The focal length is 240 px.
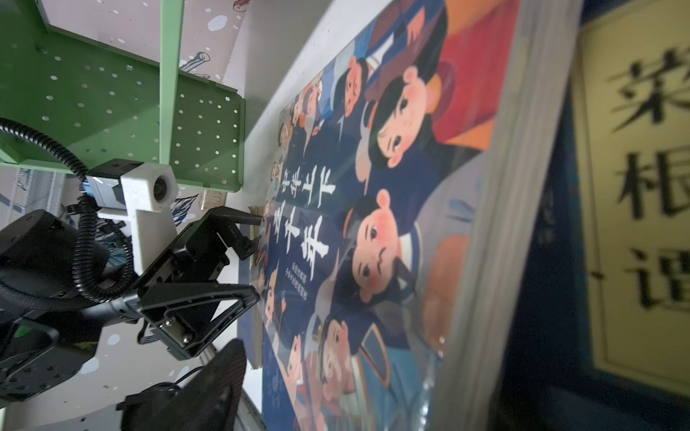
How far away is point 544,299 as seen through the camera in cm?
7.0

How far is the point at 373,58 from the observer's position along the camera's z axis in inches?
4.50

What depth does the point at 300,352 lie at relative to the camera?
0.143 m

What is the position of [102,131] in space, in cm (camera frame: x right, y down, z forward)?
(-36.1, -11.2, 36.2)

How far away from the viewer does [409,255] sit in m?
0.079

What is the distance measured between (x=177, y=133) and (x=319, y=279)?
0.427m

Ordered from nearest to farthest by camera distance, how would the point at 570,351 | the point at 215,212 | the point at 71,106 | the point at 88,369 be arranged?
the point at 570,351 → the point at 215,212 → the point at 71,106 → the point at 88,369

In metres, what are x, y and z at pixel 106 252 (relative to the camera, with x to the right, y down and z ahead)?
(-0.227, 0.037, 0.232)

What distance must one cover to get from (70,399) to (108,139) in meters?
0.609

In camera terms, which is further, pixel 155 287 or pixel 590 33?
pixel 155 287

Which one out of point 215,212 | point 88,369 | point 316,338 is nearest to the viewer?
point 316,338

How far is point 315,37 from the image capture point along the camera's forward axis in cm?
25.3

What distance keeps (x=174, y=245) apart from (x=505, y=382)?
10.64 inches

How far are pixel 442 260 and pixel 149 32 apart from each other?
874 millimetres

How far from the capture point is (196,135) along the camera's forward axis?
43.3 centimetres

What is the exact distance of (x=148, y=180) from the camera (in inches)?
7.29

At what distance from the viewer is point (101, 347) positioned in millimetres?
599

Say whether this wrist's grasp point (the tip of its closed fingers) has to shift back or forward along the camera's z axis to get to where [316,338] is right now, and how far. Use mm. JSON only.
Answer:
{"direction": "forward", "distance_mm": 34}

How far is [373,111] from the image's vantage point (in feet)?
0.346

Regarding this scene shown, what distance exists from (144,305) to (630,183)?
258 millimetres

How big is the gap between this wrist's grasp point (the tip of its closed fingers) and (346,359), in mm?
12

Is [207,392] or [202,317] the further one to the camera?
[202,317]

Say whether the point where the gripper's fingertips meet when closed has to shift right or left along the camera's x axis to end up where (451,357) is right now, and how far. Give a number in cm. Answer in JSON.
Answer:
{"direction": "right", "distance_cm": 2.9}

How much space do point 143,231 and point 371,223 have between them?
20.9cm

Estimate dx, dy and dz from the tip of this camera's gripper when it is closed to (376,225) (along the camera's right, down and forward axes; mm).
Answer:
(14, -45, 0)

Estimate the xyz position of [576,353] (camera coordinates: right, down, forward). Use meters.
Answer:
(0.062, 0.035, 0.064)

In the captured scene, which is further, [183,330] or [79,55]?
[79,55]
